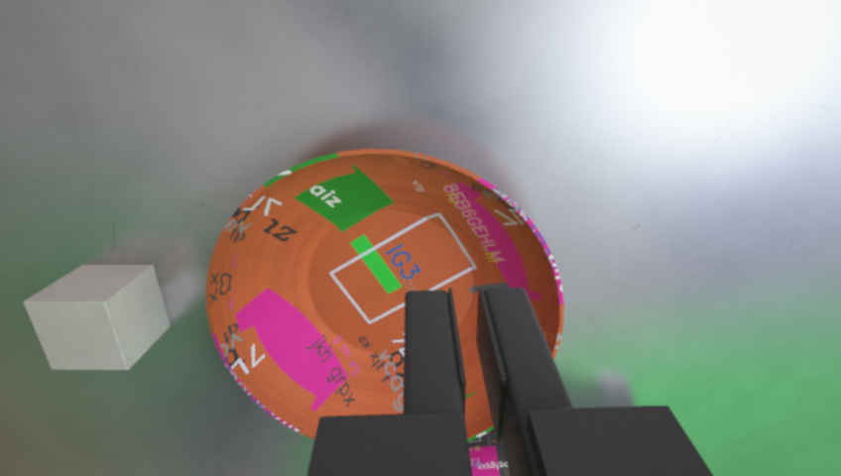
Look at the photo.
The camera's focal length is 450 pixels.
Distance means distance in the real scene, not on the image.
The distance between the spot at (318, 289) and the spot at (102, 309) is 0.083 m.
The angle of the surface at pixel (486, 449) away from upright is 1°.
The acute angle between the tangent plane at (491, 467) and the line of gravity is 25°.
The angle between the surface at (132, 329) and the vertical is 0°.
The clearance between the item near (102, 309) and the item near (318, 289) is 0.040 m.
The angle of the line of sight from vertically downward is 23°.
